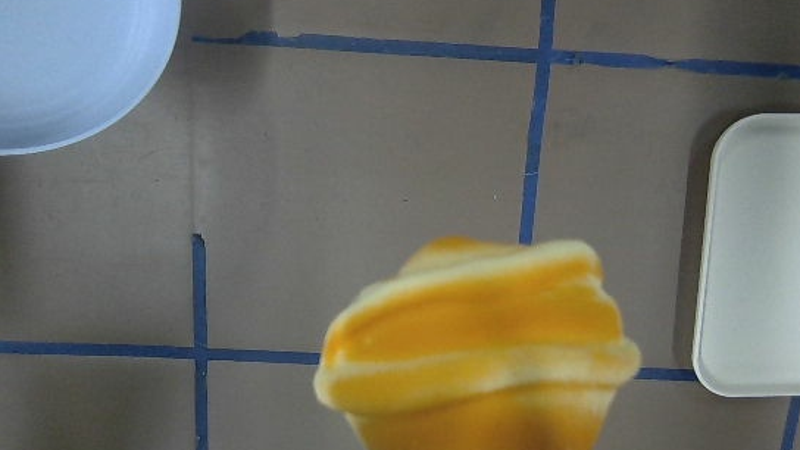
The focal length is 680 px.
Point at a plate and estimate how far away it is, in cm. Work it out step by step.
Position in the image: (796, 271)
Edge pixels: (792, 115), (792, 394)
Size in pixels = 394 - 115 = 279 px
True size: about 22.1 cm
Depth = focal length * true size / size in pixels = 680 * 22.1 / 279 = 53.9 cm
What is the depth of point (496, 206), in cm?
51.3
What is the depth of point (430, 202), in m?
0.511
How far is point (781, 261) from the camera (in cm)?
52.6
